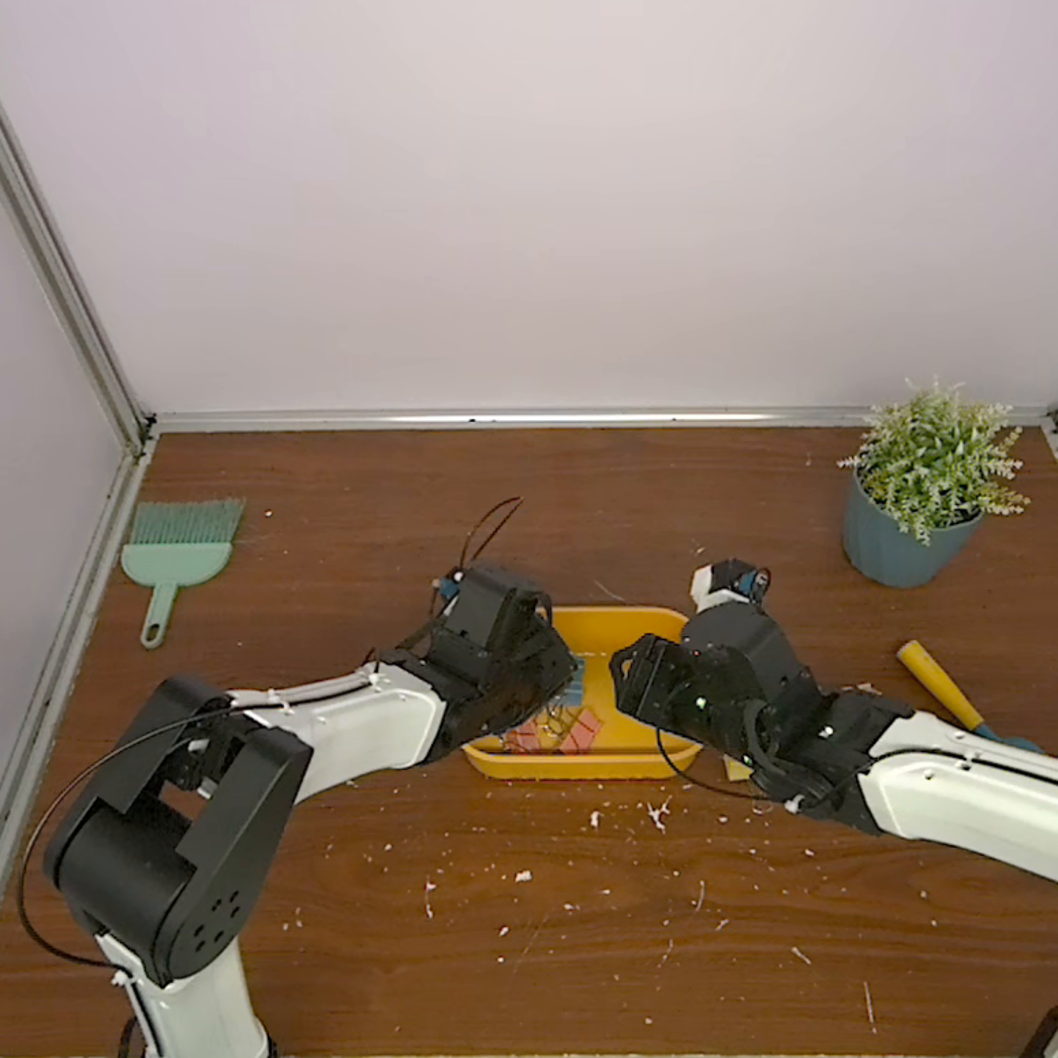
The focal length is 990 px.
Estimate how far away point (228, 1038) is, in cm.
61.6
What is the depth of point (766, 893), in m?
0.869
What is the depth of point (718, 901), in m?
0.860
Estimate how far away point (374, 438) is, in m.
1.237
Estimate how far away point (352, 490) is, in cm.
118.4
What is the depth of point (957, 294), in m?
1.121
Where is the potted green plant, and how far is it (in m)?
(928, 467), 0.957 m
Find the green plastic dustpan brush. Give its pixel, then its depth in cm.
(174, 544), 112.2 cm
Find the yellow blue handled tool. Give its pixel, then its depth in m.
(913, 655), 0.997 m
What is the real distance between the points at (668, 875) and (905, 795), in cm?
35.0
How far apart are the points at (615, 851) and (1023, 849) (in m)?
0.430
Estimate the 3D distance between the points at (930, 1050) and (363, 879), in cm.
48.6
